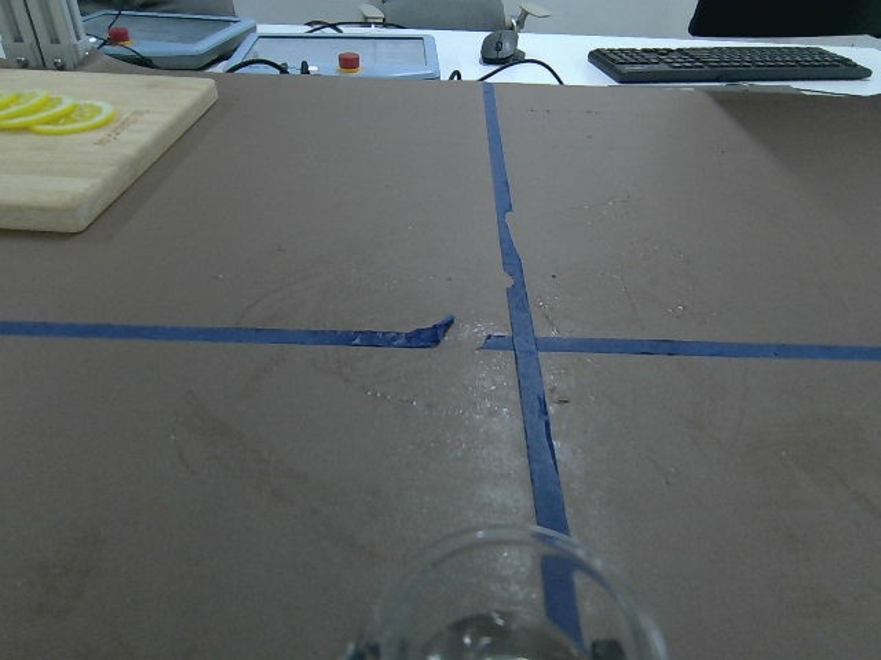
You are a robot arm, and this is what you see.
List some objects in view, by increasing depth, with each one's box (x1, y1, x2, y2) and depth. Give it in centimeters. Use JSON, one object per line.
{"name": "wooden cutting board", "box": [0, 70, 217, 232], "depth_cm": 36.2}
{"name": "yellow lemon slice", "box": [0, 95, 76, 129], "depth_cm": 43.3}
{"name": "yellow lemon slice", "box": [0, 89, 48, 121], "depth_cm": 43.5}
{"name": "yellow lemon slice", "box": [28, 100, 116, 135], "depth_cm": 44.2}
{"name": "black keyboard", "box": [588, 45, 871, 82], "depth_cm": 102.2}
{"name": "black computer mouse", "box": [480, 30, 523, 65], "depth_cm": 103.3}

